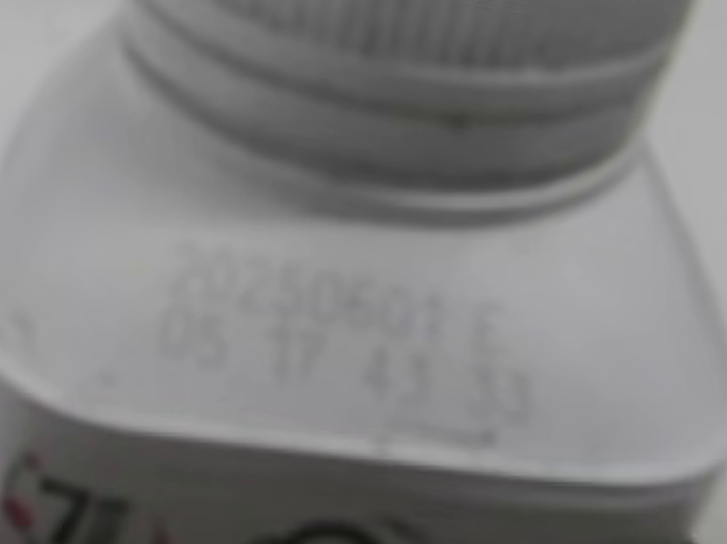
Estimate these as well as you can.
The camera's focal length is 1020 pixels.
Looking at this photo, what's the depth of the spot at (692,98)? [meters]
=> 0.277 meters
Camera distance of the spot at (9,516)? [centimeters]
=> 9.2 centimeters
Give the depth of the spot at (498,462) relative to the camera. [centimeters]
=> 11.3 centimeters
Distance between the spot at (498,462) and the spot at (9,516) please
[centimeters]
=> 5.1 centimeters
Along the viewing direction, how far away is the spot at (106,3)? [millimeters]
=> 269 millimeters
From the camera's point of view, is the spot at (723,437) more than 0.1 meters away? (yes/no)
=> yes
